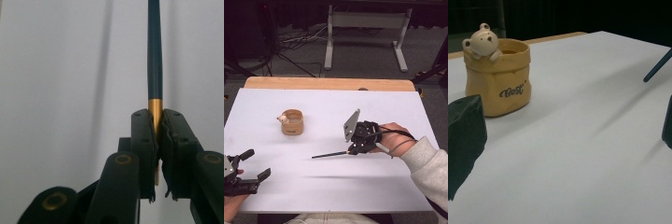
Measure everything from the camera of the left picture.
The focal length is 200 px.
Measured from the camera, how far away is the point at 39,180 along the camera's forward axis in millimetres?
199

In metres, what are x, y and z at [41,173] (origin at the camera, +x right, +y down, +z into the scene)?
(-0.065, 0.058, 0.199)

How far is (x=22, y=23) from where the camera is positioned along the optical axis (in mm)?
208

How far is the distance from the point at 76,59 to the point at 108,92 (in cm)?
4.4

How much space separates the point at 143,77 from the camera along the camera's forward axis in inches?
7.67

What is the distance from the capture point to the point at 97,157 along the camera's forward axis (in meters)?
0.195

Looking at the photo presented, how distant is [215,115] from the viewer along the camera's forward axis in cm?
18.7

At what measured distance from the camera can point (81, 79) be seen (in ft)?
0.657

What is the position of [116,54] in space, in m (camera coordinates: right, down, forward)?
(0.005, -0.055, 0.198)

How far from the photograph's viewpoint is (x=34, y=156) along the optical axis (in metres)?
0.201

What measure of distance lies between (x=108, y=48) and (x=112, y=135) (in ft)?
0.276

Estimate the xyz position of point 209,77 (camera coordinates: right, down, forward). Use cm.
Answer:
(9.5, -3.4, 18.9)

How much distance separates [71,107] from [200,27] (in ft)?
0.485

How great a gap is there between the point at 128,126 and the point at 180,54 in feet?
0.283

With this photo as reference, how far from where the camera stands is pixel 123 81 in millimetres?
196

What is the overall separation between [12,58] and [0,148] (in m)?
0.086

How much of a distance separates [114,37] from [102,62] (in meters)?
0.028

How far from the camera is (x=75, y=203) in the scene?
2.10 inches
